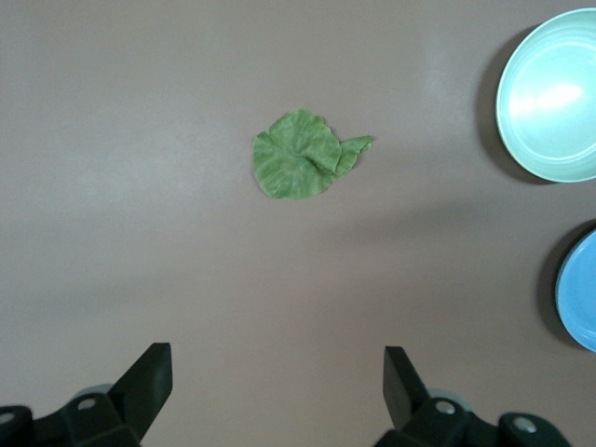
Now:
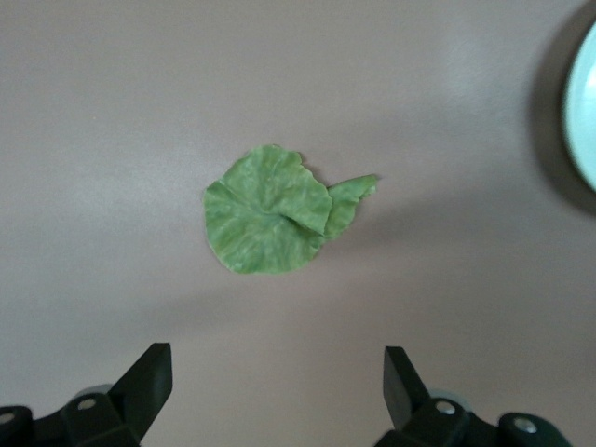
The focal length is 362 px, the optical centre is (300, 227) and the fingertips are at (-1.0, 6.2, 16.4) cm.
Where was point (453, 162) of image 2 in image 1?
[424, 132]
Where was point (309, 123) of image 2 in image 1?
[331, 97]
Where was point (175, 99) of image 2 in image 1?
[241, 72]
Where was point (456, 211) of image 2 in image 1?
[424, 166]
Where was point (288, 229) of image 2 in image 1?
[310, 167]
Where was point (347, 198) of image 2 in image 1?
[352, 150]
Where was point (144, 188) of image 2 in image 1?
[213, 132]
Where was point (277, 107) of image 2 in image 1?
[310, 84]
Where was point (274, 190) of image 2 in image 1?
[303, 140]
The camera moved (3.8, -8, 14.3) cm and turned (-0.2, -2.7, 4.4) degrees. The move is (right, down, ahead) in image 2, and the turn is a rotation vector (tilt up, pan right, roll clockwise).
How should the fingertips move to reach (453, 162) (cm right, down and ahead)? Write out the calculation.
Same point in image 1: (424, 132)
Lens distortion: small
Corrected for the turn = (424, 132) rotated by (0.2, 2.7, -4.4) degrees = (436, 119)
Shift in y = 119 - 162 = -43 px
Pixels from centre = 119 - 227 = -108 px
Depth = (focal length × move down - pixels from centre × move ahead) / shift = (362 × (-8) - (-108) × 14.3) / (-43) = (-2896 - (-1544.4)) / (-43) = -1351.6 / (-43) = 31.4 cm
Right of the camera = (x - centre x) × depth / focal length = (453 - 300) × 31.4 / 362 = 13.3 cm
Down from the camera = (y - centre y) × depth / focal length = (162 - 227) × 31.4 / 362 = -5.6 cm
Offset = (right, down, depth) - fingertips = (13.3, -5.6, 31.4) - (-1.0, 6.2, 16.4) = (14.3, -11.8, 15.0) cm
Would the fingertips close on that exact spot? no
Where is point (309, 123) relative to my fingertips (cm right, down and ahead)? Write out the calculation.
Same point in image 1: (331, 97)
Lens distortion: small
Corrected for the turn = (331, 97) rotated by (0.2, 2.7, -4.4) degrees = (338, 92)
Shift in y = 92 - 123 = -31 px
Pixels from centre = 92 - 227 = -135 px
Depth = (focal length × move down - pixels from centre × move ahead) / shift = (362 × (-8) - (-135) × 14.3) / (-31) = (-2896 - (-1930.5)) / (-31) = -965.5 / (-31) = 31.1 cm
Right of the camera = (x - centre x) × depth / focal length = (309 - 300) × 31.1 / 362 = 0.8 cm
Down from the camera = (y - centre y) × depth / focal length = (123 - 227) × 31.1 / 362 = -8.9 cm
Offset = (right, down, depth) - fingertips = (0.8, -8.9, 31.1) - (-1.0, 6.2, 16.4) = (1.8, -15.1, 14.7) cm
Would the fingertips close on that exact spot? no
